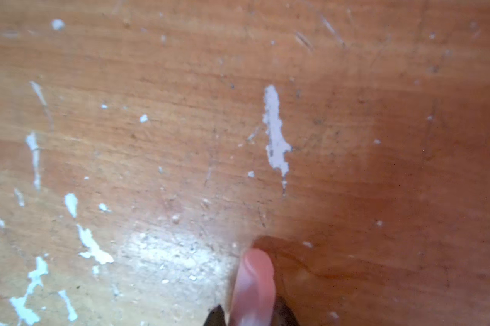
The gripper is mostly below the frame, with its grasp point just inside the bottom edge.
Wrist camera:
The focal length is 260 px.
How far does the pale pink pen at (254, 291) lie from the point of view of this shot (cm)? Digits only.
9.2
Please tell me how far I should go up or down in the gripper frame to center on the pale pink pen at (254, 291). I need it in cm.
1.1 up
